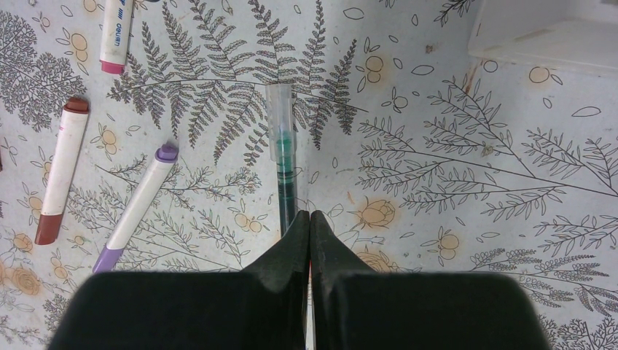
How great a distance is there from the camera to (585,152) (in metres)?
0.155

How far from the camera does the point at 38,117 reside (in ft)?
0.711

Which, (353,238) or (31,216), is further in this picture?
(31,216)

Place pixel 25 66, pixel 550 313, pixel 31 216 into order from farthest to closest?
1. pixel 31 216
2. pixel 25 66
3. pixel 550 313

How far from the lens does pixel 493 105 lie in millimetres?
158

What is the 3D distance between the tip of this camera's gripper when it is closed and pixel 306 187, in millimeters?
44

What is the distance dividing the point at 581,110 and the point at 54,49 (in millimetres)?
303

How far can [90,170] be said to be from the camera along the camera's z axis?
0.727ft

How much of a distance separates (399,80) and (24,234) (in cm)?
30.9

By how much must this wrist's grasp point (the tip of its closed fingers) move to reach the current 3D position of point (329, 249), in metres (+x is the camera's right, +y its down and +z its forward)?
(0.006, 0.003, -0.055)

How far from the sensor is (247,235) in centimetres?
21.0

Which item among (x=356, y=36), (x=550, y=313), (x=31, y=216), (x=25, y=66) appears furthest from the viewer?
(x=31, y=216)

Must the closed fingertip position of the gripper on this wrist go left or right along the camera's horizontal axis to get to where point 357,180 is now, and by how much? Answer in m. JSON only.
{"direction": "right", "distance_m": 0.027}

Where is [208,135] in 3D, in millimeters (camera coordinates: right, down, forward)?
(-64, -27, 195)

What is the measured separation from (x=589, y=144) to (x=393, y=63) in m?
0.105

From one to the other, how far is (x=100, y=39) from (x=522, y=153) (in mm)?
251

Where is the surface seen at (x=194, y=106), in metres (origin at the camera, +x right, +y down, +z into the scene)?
(-0.072, -0.044, 0.191)

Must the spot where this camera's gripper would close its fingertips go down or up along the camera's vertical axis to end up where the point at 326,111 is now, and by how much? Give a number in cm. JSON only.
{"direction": "up", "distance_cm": 5.6}

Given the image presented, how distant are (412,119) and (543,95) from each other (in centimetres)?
6.2

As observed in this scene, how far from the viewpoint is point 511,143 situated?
0.161m

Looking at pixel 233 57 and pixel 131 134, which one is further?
pixel 131 134

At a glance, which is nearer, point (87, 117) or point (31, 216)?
point (87, 117)

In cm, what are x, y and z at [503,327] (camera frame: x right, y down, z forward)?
(1.8, 1.4, 3.0)

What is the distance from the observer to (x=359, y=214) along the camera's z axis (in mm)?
190

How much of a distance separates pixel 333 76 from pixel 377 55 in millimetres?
25

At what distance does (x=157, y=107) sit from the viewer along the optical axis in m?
0.196

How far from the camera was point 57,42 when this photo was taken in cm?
19.7
